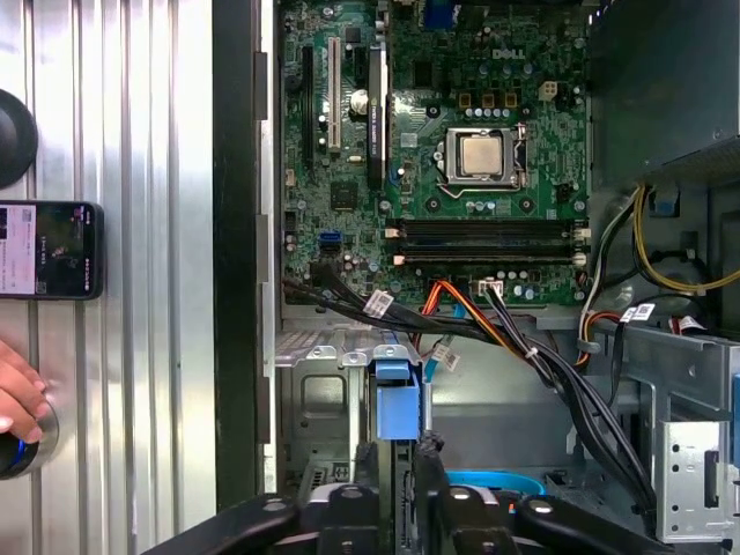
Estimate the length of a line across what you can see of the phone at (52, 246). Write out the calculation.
Real size: about 7.9 cm
Edge pixels: (52, 201), (52, 298)
Size in the image = 298 - 201 = 97 px
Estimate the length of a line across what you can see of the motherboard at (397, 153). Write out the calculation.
Real size: about 24.5 cm
Edge pixels: (282, 153), (586, 153)
Size in the image = 586 - 282 = 304 px
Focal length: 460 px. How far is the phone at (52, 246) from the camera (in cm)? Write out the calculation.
Depth = focal length * real size / size in the image = 460 * 7.9 / 97 = 37.5 cm
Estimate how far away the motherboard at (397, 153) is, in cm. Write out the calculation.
Depth = focal length * real size / size in the image = 460 * 24.5 / 304 = 37.1 cm
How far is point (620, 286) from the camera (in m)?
0.379
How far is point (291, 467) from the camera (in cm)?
37.7
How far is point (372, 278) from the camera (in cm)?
36.5
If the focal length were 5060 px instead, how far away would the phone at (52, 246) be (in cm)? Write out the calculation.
Depth = focal length * real size / size in the image = 5060 * 7.9 / 97 = 412.1 cm
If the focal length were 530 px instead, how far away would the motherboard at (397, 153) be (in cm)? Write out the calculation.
Depth = focal length * real size / size in the image = 530 * 24.5 / 304 = 42.7 cm
